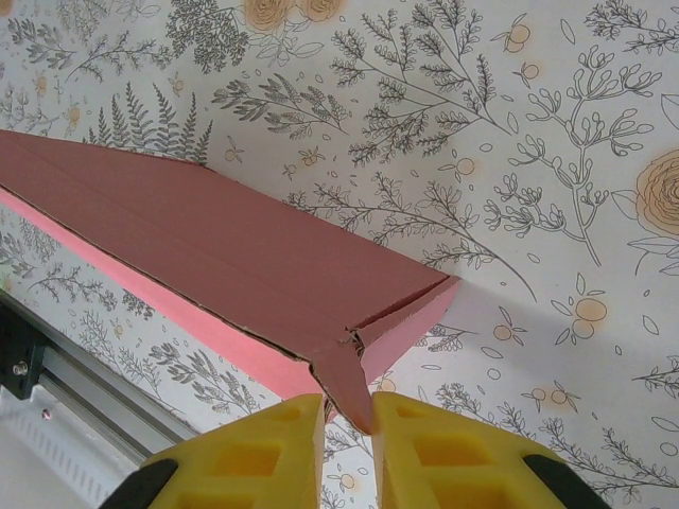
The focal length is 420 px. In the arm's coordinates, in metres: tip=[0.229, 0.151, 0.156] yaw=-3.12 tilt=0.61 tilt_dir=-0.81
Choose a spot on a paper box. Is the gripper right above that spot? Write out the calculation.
Paper box: at (310, 306)
Going straight down, the gripper lands at: (351, 409)
Offset right in the picture ≈ -0.025 m
Offset up in the picture ≈ 0.020 m
Picture right, in the arm's axes = (cos(yaw), sin(yaw)) = (cos(-3.12), sin(-3.12)) = (-1.000, -0.022)
Picture up, in the arm's axes = (-sin(yaw), cos(yaw)) = (0.022, -1.000)
Move = offset right × picture right + offset up × picture up = -0.025 × (-1.000, -0.022) + 0.020 × (0.022, -1.000) = (0.025, -0.019) m
Target = tip + move = (0.229, 0.151) + (0.025, -0.019) = (0.254, 0.132) m
Length of the move = √(0.025² + (-0.019)²) = 0.031 m
Lined up (within 0.02 m)? 0.031 ≥ 0.02, so no
